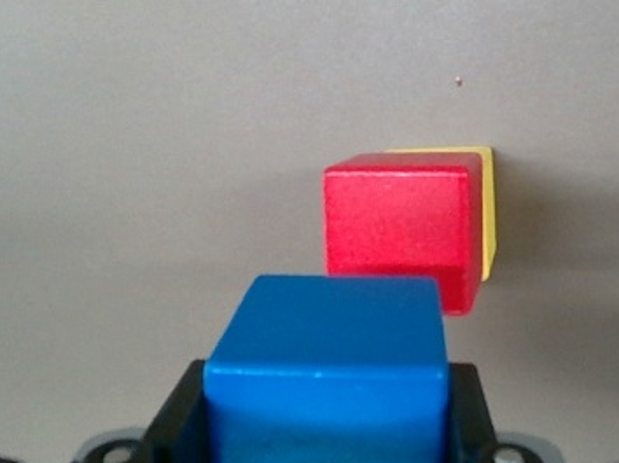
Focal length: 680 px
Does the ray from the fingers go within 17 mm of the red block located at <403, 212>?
Nope.
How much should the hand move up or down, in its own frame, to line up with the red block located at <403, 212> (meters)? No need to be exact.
Up by 0.03 m.
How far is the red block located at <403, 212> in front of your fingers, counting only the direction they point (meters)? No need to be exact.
0.06 m.
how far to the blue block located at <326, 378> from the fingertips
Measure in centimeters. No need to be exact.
3 cm.
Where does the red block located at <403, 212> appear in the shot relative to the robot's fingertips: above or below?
Above.
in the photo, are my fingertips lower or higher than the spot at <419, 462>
Higher.
